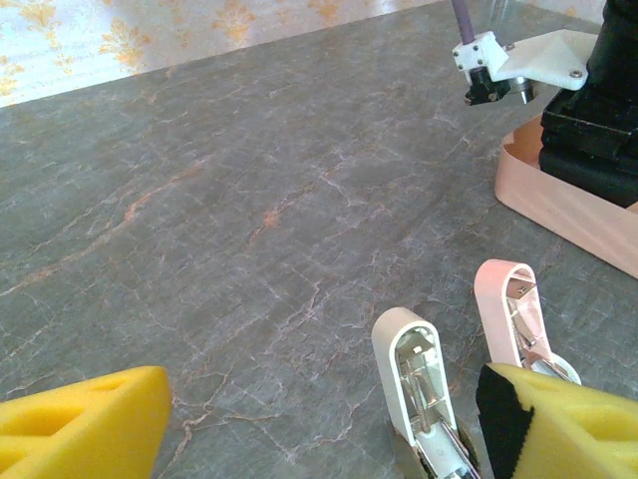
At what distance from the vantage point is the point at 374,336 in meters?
0.156

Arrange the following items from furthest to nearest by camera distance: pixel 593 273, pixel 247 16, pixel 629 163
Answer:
1. pixel 247 16
2. pixel 593 273
3. pixel 629 163

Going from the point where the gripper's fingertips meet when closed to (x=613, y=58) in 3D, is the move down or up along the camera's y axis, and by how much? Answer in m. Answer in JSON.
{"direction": "up", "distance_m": 0.126}

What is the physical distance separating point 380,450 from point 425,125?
0.297 metres

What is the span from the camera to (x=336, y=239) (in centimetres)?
27.8

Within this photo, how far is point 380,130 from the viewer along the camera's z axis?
37.6 cm

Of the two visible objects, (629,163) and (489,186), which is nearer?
(629,163)

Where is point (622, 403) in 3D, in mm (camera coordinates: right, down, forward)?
(55, 29, 69)

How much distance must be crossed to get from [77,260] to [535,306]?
28.5 centimetres

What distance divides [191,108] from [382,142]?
0.214 m

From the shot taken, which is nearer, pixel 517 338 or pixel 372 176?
pixel 517 338

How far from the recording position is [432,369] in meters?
0.154

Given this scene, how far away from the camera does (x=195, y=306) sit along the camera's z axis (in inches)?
9.57

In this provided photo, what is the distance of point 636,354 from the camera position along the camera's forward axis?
0.207 metres

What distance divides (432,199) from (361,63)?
0.879 feet

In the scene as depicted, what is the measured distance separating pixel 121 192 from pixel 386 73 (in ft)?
1.062

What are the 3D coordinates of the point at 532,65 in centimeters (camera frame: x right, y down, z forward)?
(12.8, -10.3, 22.8)

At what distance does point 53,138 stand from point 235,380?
34.4 cm

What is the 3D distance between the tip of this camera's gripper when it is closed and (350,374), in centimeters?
12.1

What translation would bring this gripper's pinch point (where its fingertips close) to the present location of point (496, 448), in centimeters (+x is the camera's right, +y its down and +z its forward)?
(3.8, 1.0, -1.1)

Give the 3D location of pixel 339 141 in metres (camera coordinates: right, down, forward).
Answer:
(0.024, -0.092, 0.365)

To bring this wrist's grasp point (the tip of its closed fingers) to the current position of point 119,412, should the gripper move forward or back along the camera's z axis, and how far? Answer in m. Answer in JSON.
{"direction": "back", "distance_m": 0.019}

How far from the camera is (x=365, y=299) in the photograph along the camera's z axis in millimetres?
241

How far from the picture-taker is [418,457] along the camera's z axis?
0.510 ft

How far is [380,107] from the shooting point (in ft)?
1.337

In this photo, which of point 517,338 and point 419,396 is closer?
point 419,396

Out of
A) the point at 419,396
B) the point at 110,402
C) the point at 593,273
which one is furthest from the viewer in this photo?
the point at 593,273
